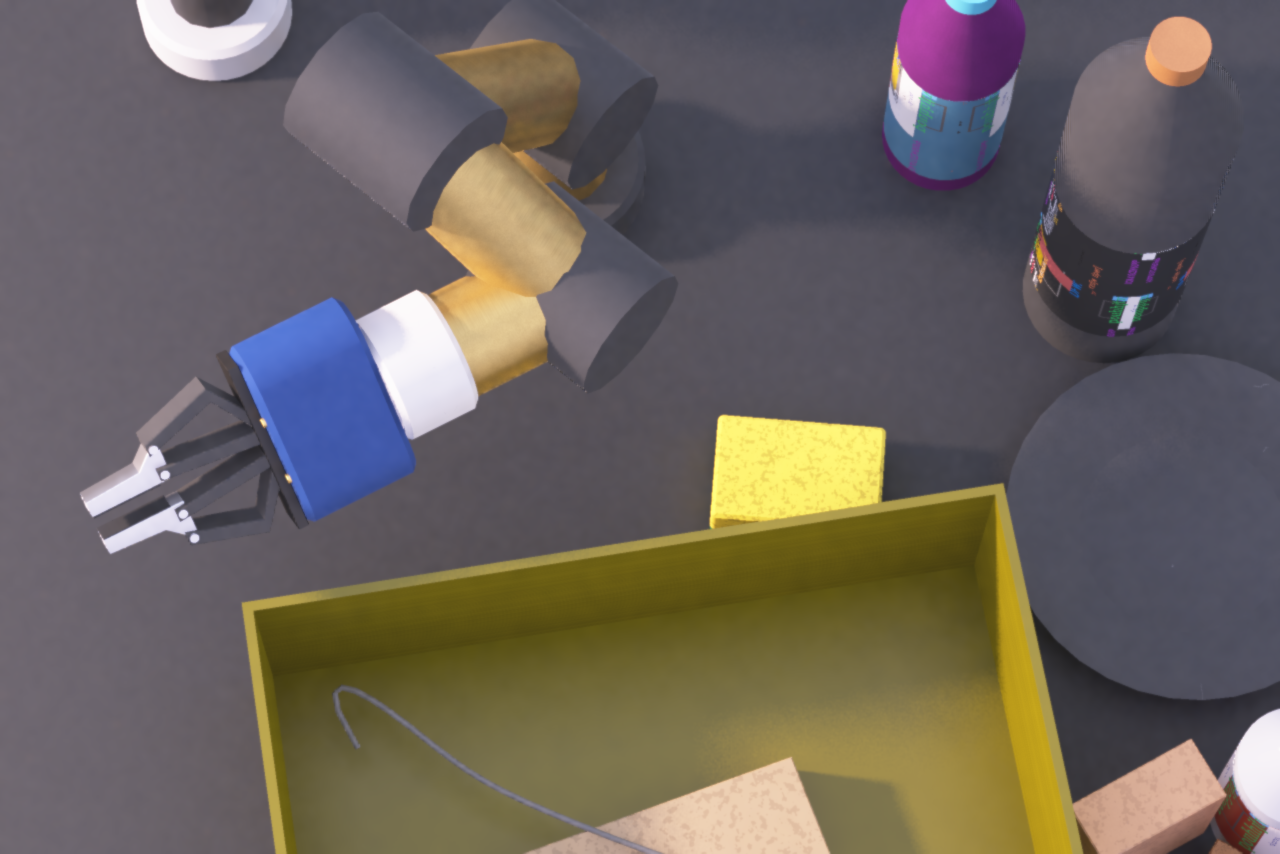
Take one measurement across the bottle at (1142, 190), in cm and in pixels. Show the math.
Real size: about 8.5 cm
Edges: (1054, 166), (1213, 210)
Size in pixels = sqrt((1213 - 1054)^2 + (210 - 166)^2) = 165 px
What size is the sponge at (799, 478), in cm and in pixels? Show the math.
Real size: about 9.2 cm
Edges: (714, 471), (881, 485)
Size in pixels = sqrt((881 - 714)^2 + (485 - 471)^2) = 168 px
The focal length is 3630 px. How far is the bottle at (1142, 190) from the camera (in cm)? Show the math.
Distance from the camera = focal length * real size / size in pixels = 3630 * 8.5 / 165 = 187.0 cm
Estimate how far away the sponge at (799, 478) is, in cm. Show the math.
Distance from the camera = focal length * real size / size in pixels = 3630 * 9.2 / 168 = 198.8 cm
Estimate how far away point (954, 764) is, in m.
1.960
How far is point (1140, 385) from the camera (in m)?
2.025
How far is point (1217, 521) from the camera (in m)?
2.009
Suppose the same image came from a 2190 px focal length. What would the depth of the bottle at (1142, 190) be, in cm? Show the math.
Distance from the camera = focal length * real size / size in pixels = 2190 * 8.5 / 165 = 112.8 cm
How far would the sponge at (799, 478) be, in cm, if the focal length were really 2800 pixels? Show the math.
Distance from the camera = focal length * real size / size in pixels = 2800 * 9.2 / 168 = 153.3 cm
